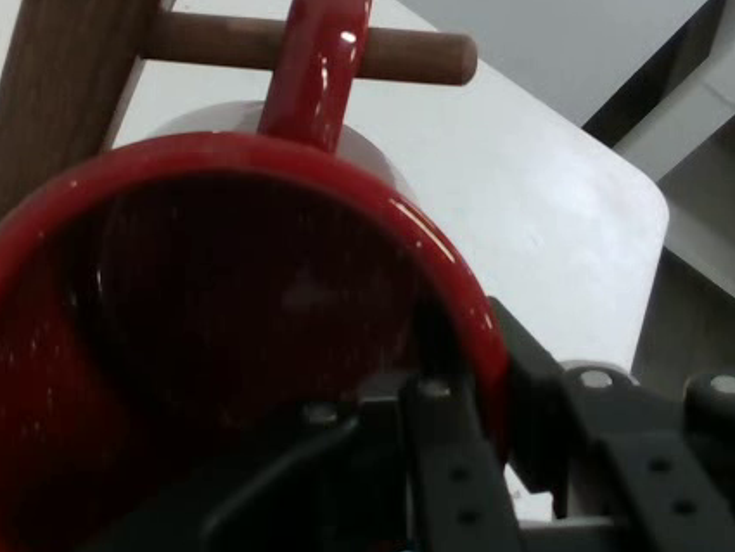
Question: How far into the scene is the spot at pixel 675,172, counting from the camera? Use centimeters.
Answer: The camera is 132.1 centimeters from the spot at pixel 675,172.

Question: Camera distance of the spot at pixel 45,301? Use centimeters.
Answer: It's 20.5 centimeters away.

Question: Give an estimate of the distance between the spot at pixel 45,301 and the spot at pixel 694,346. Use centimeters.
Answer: Just about 136.9 centimeters.

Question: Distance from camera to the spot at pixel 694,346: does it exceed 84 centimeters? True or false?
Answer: true

